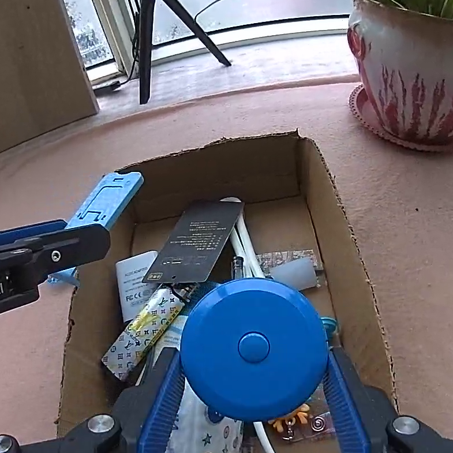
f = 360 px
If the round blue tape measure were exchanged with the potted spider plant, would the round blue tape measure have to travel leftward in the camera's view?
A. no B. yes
A.
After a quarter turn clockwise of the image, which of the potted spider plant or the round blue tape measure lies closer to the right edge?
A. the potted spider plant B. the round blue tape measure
A.
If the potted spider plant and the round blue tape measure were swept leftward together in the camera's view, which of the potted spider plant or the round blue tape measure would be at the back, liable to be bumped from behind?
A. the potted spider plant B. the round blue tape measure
A.
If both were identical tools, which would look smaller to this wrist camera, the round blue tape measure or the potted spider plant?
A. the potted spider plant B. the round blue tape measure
A.
